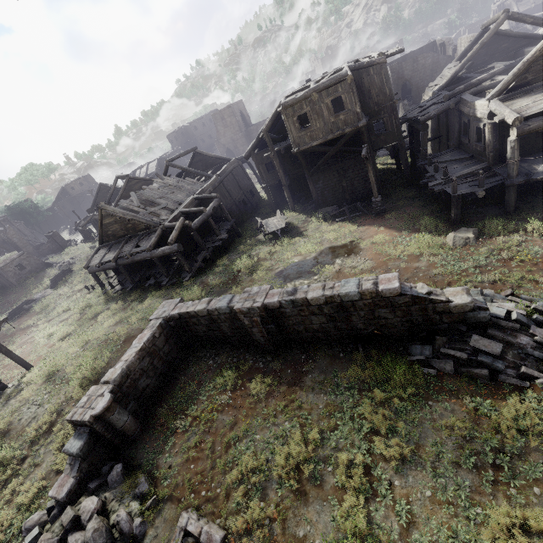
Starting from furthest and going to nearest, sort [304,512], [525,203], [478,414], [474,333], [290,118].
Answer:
[290,118] > [525,203] > [474,333] > [478,414] > [304,512]

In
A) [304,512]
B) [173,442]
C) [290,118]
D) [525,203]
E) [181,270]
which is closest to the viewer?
[304,512]

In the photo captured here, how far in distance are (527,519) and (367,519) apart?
296 centimetres

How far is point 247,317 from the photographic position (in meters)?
10.7

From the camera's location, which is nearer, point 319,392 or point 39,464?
point 319,392

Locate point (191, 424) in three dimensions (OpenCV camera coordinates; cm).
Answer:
(-287, 548, 971)

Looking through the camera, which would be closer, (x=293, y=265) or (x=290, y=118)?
(x=293, y=265)

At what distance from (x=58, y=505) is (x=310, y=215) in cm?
2153

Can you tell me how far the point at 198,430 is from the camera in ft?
30.8

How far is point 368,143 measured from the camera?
64.5 ft

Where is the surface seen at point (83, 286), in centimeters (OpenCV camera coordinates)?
(-1893, 150, 2734)

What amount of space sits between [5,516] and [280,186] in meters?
27.7

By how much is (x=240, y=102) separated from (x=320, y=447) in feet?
181

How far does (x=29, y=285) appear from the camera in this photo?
30.3 metres

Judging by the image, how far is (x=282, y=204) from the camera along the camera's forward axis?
29.1m

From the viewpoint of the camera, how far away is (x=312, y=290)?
973cm

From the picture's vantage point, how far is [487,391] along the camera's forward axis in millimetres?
7328

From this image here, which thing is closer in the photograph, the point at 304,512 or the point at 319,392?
the point at 304,512

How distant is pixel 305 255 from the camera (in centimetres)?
1773

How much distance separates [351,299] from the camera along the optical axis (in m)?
9.08

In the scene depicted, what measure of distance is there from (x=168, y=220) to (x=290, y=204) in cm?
1050

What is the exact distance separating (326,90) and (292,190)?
11.8 metres

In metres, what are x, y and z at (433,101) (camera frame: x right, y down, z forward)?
(11.39, -11.99, 19.14)
